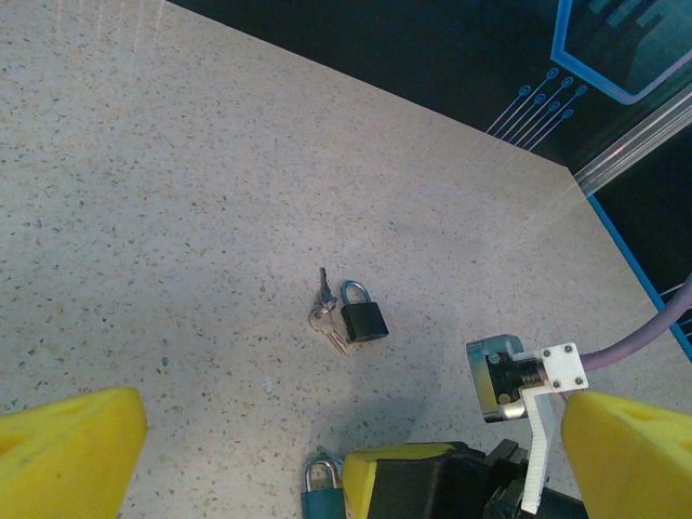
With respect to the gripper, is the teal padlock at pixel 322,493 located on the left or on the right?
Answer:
left
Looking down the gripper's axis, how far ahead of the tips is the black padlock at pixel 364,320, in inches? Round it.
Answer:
8
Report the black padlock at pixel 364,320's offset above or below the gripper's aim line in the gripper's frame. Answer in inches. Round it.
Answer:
down 5
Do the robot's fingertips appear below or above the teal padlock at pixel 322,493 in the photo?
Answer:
above
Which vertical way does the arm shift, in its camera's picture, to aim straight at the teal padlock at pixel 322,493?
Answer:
down
